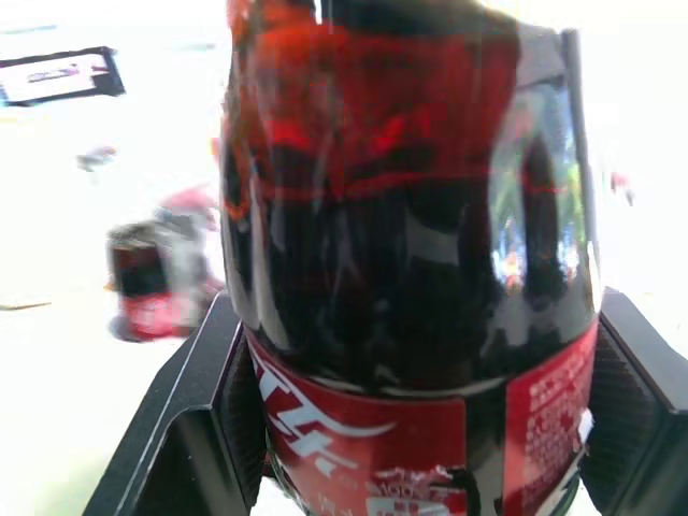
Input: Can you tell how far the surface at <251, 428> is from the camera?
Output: ~66 millimeters
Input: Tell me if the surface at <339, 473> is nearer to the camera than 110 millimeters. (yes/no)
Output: yes
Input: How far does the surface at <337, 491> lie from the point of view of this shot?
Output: ~60 millimeters
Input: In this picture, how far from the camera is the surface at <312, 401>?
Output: ~57 millimeters
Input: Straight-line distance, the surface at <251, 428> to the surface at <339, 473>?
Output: ~16 millimeters
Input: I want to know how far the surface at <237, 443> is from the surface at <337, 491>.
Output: ~16 millimeters
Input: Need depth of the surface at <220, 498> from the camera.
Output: ~63 millimeters
